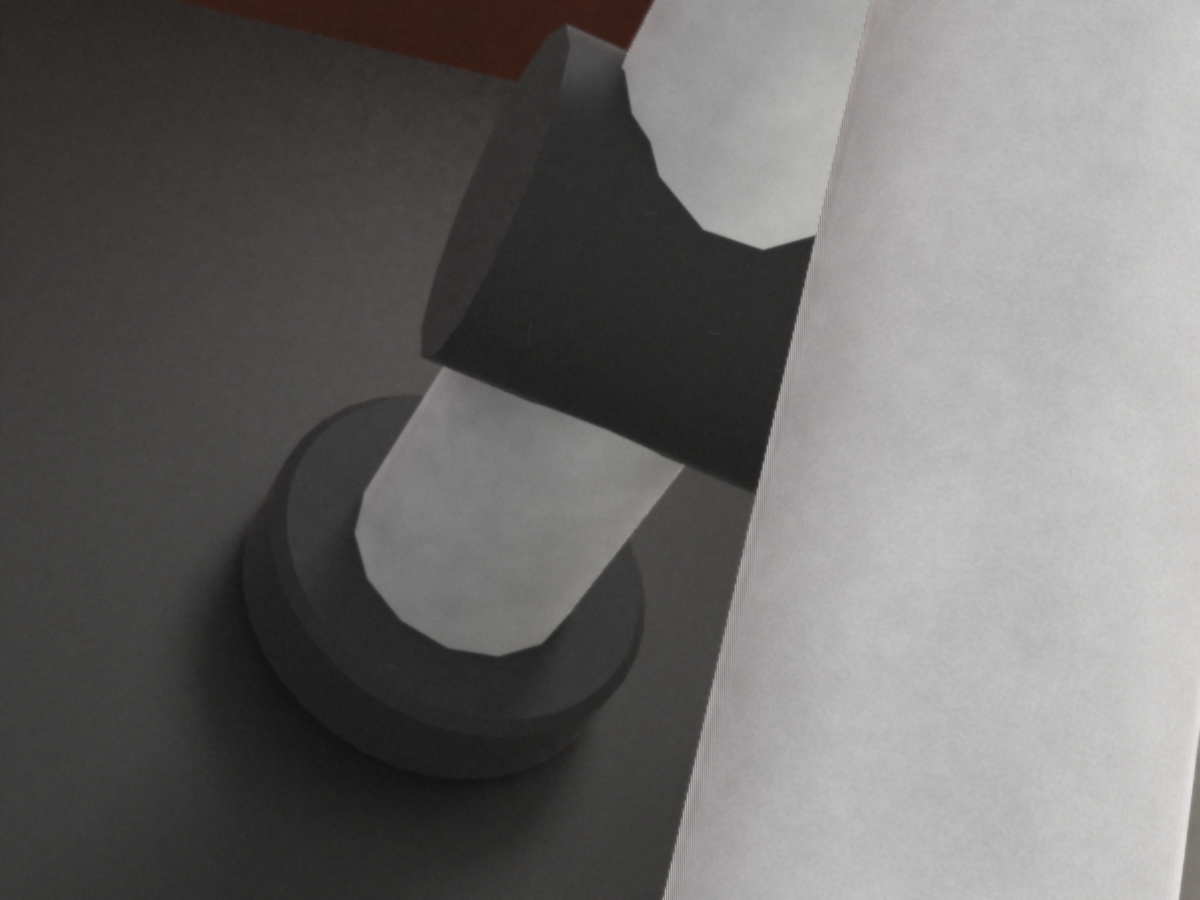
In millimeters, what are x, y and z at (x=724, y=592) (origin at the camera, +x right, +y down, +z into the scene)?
(43, 50, 888)

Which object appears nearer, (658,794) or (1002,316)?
(1002,316)

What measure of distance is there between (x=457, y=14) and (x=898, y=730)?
37.54 inches

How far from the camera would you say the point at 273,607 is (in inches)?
30.66

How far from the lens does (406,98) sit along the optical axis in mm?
964

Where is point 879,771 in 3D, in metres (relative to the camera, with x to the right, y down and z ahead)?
(0.039, 0.045, 0.353)

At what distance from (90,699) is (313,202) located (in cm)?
23.0

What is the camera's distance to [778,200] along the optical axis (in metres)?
0.648

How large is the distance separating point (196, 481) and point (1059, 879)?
51.2 centimetres

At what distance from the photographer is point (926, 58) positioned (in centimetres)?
42.7

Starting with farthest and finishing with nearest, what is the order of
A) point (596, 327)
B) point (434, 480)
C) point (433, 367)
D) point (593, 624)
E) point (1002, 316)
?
1. point (433, 367)
2. point (593, 624)
3. point (434, 480)
4. point (596, 327)
5. point (1002, 316)

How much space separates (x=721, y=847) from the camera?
36.3 centimetres

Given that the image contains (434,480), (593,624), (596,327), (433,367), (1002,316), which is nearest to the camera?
(1002,316)

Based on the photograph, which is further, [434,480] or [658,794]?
[658,794]

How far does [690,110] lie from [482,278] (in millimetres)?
68

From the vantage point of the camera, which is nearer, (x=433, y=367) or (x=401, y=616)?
(x=401, y=616)

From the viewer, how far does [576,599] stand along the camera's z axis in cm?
77.9

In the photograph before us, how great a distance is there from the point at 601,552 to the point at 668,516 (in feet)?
0.483

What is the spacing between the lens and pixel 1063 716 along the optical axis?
1.180 ft

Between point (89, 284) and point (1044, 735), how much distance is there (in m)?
0.552

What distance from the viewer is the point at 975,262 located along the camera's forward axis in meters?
0.397

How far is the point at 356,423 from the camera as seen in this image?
2.676 ft

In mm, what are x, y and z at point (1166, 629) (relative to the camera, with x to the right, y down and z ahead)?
(84, 27, 378)
